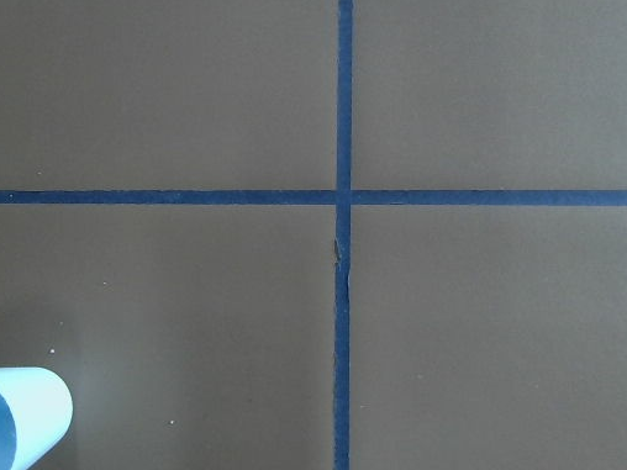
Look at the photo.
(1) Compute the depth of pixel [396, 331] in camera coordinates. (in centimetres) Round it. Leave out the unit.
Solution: 39
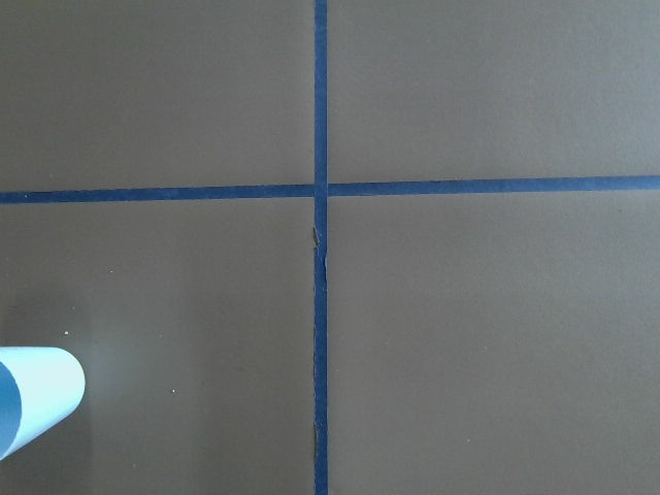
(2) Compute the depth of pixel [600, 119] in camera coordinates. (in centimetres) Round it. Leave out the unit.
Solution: 36
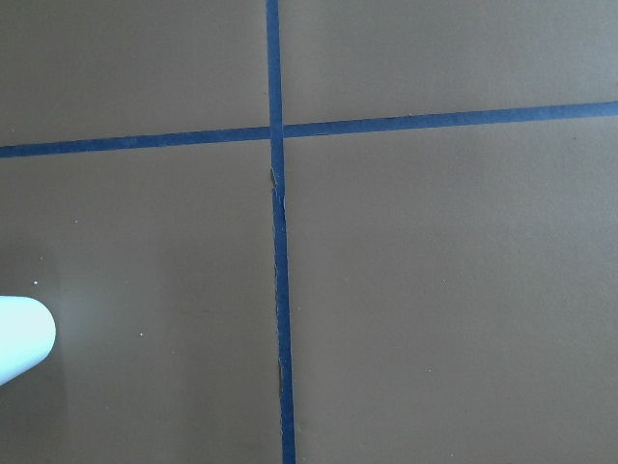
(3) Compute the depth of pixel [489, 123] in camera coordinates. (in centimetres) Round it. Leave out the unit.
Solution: 34
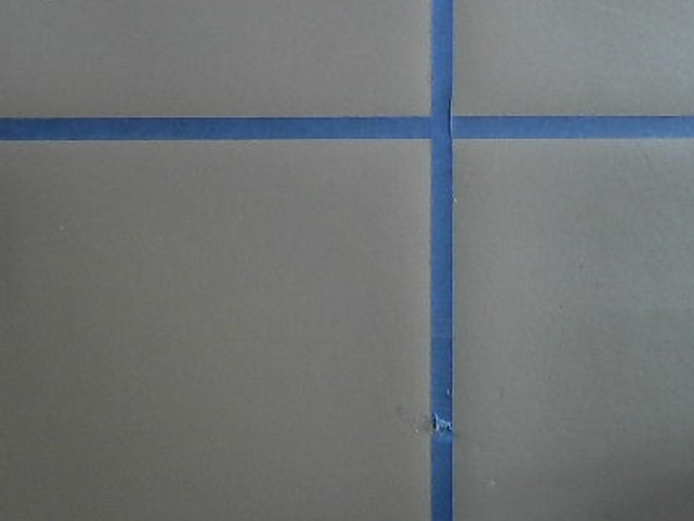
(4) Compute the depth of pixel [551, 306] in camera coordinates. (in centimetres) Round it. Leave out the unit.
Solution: 35
